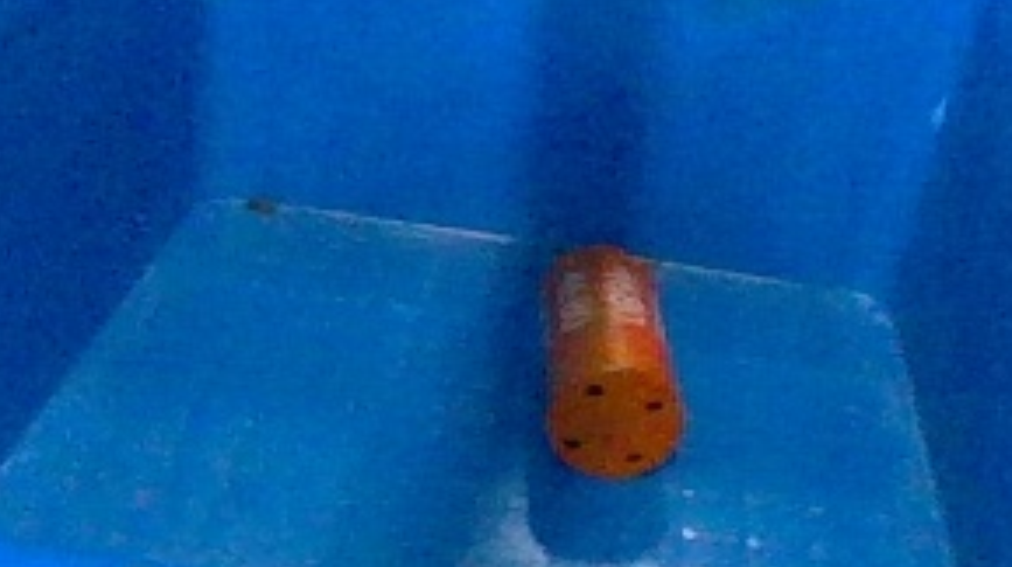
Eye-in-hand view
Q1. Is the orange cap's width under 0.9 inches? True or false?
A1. False.

